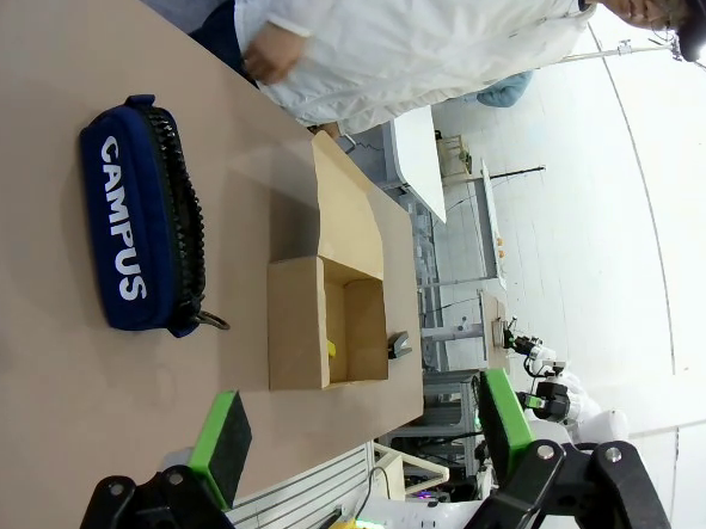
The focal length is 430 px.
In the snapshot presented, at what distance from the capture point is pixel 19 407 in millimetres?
265

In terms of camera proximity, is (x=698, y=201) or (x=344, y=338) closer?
(x=344, y=338)

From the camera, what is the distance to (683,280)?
3.246 meters

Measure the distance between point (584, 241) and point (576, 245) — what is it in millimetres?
93

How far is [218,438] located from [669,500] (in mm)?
4595

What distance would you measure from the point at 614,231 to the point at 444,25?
3.878 meters

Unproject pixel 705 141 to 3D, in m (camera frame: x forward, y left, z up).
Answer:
(3.271, -3.615, 1.272)

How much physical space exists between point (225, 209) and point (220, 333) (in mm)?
162

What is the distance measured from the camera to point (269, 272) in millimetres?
615

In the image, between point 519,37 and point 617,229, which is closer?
point 519,37

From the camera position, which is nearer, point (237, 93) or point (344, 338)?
point (237, 93)

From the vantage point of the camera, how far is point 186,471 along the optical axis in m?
0.099

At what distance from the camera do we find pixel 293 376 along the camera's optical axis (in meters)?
0.565

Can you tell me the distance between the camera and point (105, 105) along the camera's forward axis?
382 millimetres

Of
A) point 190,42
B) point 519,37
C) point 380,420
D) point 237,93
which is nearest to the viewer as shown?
point 190,42

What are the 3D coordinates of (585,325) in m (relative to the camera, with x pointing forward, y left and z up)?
(3.646, -2.184, -0.569)

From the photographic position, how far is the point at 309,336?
0.567 meters

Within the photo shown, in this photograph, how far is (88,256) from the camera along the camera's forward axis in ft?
1.166

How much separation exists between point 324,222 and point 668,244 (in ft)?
13.521

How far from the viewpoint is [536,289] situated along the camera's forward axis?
3940 mm

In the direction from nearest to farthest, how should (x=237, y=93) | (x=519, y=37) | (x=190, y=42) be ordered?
1. (x=190, y=42)
2. (x=237, y=93)
3. (x=519, y=37)

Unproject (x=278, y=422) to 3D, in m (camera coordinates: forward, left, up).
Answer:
(0.586, 0.106, -0.225)

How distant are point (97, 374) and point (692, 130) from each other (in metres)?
5.026
